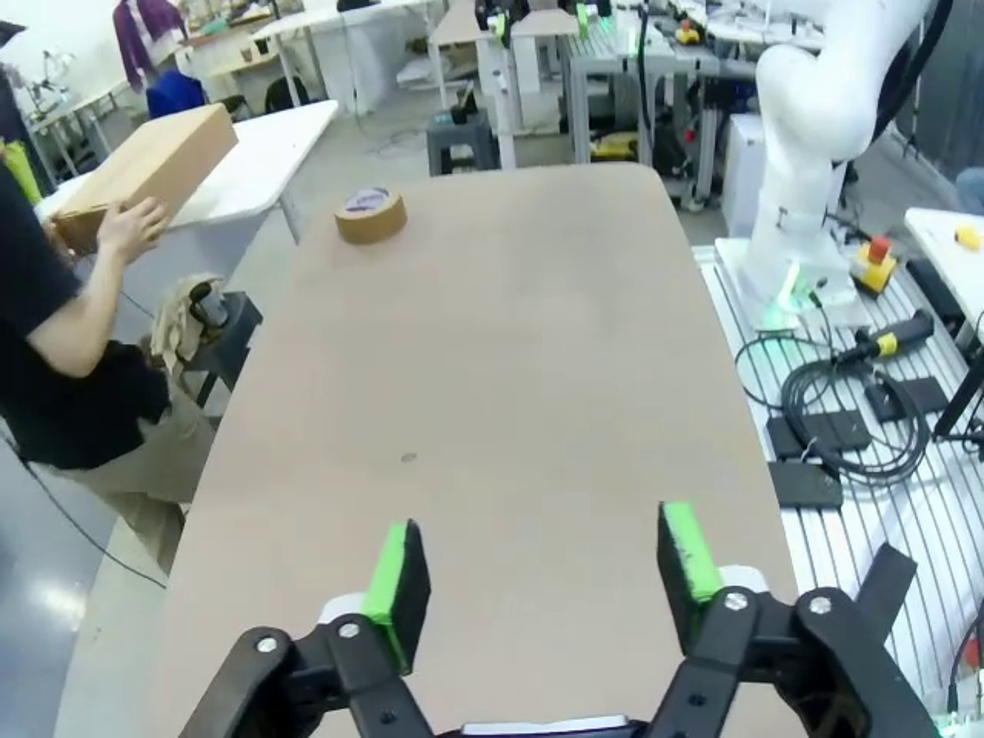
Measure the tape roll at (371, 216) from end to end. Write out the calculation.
Physical span ≈ 10.6 cm
Endpoints: (336, 223), (403, 207)
Span in pixels = √((403 − 336)² + (223 − 207)²) = 69 px
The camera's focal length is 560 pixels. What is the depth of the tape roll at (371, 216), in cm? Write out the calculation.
Depth = focal length × physical span / span in pixels = 560 × 10.6 / 69 = 86.0 cm
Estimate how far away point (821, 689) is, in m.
0.079
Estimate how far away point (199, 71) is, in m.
3.492
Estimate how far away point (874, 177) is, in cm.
251.6
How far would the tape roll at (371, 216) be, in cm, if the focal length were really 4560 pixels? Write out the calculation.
Depth = focal length × physical span / span in pixels = 4560 × 10.6 / 69 = 700.5 cm
